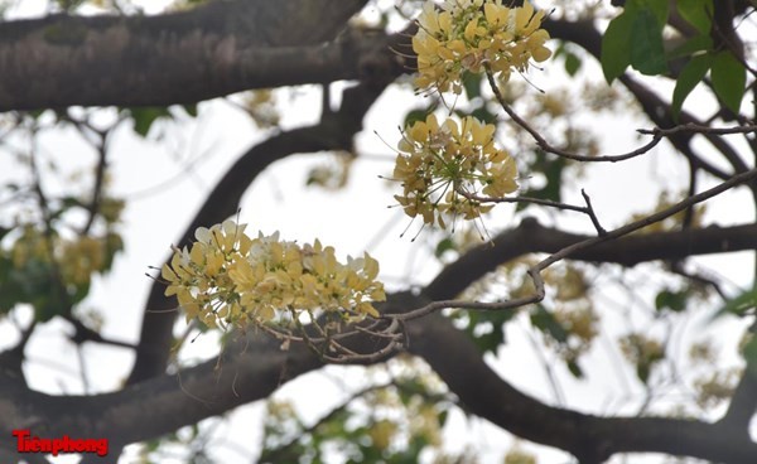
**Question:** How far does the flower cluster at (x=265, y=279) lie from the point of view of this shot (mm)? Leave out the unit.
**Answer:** 1596

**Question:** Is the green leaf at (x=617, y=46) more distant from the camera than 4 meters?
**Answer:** no

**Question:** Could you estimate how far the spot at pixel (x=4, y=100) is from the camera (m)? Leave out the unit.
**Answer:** 2.412

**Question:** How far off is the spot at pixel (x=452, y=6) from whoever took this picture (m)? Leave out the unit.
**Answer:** 1.666

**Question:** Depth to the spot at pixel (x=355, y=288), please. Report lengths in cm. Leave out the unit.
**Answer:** 160.0

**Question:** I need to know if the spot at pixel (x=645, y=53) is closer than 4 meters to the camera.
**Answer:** yes

